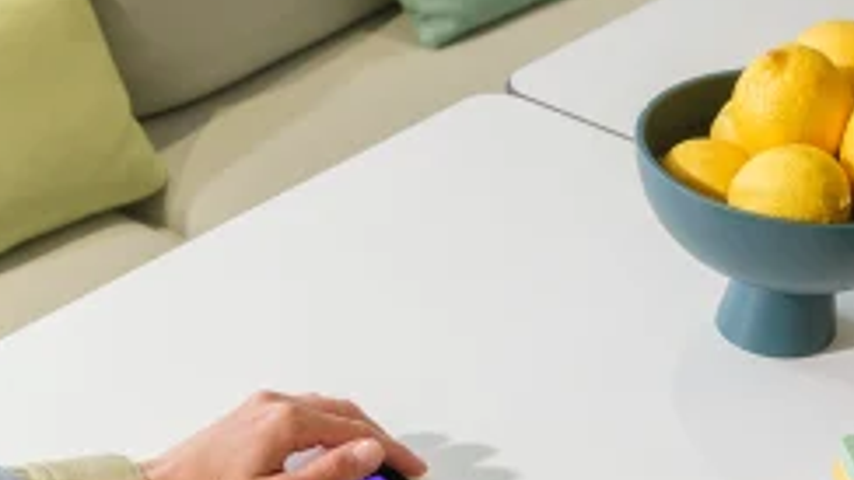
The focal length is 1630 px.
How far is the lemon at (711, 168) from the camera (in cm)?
105.7
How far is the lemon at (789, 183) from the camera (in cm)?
100.1
